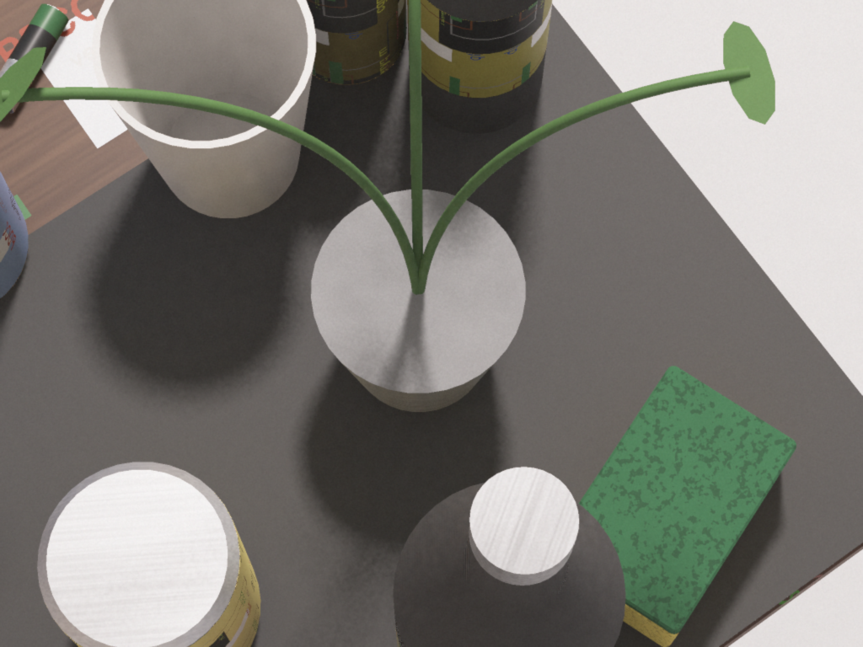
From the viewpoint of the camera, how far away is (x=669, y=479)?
855 millimetres

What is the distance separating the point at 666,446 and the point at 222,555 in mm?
193

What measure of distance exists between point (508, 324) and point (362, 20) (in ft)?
0.48

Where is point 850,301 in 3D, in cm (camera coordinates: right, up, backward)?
(32.5, 1.7, -165.3)

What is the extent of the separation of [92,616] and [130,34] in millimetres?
242

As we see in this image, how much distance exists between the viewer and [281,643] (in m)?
0.88

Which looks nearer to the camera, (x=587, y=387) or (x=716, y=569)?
(x=716, y=569)

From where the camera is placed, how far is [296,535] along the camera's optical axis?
0.89m

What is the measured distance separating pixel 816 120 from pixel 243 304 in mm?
883

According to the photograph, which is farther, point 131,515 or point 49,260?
point 49,260

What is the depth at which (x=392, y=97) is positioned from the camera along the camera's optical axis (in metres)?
0.95

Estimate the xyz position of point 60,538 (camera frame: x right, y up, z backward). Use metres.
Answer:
(-0.136, -0.079, -0.777)

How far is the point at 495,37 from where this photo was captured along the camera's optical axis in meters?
0.85

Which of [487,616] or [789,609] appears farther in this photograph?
[789,609]

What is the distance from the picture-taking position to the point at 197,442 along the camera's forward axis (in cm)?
90.1

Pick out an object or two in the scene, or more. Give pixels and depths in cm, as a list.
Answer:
- can (147, 563): 77.5 cm
- cup (217, 66): 92.4 cm

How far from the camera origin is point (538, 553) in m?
0.58

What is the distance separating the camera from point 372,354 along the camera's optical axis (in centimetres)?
83.3
